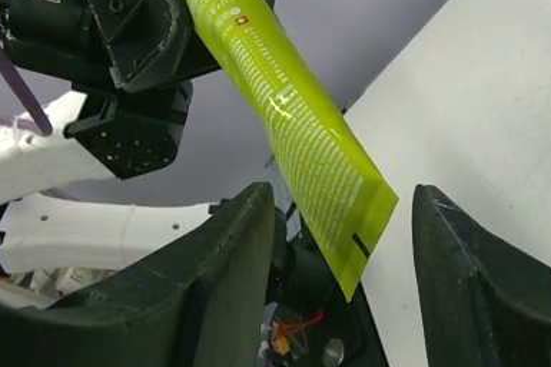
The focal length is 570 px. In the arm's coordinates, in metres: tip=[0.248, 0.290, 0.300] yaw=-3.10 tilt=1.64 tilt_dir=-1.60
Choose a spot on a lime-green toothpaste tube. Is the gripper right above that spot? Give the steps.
Lime-green toothpaste tube: at (344, 197)
Spot straight below the gripper: (340, 198)
Gap right in the picture ~ 0.007 m
Gap up in the picture ~ -0.006 m
Picture right, in the arm's axes = (cos(yaw), sin(yaw)) = (cos(-3.10), sin(-3.10)) = (-0.999, -0.042)
Picture up, in the arm's axes = (-sin(yaw), cos(yaw)) = (0.042, -0.999)
Move = gap right * picture right + gap up * picture up = 0.007 * (-0.999, -0.042) + (-0.006) * (0.042, -0.999) = (-0.007, 0.006) m
Goal = tip + move = (0.248, 0.290) + (-0.007, 0.006) = (0.241, 0.296) m
Length of the move = sqrt((-0.007)**2 + 0.006**2) = 0.009 m
Lined up (within 0.02 m)? 0.009 < 0.02, so yes
